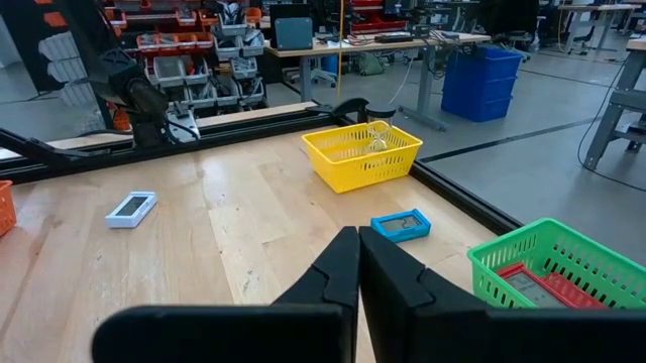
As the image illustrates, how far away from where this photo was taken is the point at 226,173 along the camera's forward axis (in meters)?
0.528

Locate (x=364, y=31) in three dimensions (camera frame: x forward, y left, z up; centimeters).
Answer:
(265.1, -31.4, 122.0)

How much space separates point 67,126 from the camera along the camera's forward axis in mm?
2585

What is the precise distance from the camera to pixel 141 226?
16.23 inches

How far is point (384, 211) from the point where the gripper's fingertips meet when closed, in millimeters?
328

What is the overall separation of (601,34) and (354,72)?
13.660 ft

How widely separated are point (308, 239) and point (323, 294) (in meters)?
0.328

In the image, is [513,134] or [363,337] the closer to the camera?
[363,337]

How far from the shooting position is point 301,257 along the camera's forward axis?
35.9 cm

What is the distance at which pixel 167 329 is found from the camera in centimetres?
3.5

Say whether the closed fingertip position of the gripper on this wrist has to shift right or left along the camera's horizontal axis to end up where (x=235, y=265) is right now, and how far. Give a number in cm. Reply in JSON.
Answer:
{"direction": "left", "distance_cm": 10.7}

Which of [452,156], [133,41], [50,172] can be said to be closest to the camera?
[50,172]

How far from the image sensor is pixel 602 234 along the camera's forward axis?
153.2 centimetres

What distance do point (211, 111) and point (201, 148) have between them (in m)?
1.545

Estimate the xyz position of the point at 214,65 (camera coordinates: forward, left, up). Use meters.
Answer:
(2.039, 0.698, 0.731)

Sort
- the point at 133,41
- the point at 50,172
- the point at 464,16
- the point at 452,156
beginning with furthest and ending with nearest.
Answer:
the point at 464,16
the point at 452,156
the point at 133,41
the point at 50,172

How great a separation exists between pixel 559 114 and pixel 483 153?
4.118ft

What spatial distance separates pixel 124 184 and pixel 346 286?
543 millimetres

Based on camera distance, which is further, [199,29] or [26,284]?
[199,29]

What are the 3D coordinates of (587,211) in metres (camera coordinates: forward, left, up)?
(1.690, -1.365, -0.154)

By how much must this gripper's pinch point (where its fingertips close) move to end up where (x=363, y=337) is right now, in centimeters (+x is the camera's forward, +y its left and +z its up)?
(16.9, -2.2, -11.4)

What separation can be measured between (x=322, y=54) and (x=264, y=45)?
0.355 m

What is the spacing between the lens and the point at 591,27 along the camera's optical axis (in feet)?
16.280

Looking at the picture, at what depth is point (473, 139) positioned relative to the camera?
250.1cm

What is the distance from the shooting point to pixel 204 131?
64.8cm

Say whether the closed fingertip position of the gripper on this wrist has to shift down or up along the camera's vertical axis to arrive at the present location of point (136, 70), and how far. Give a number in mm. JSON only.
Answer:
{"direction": "up", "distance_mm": 198}

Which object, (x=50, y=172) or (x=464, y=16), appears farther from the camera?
(x=464, y=16)
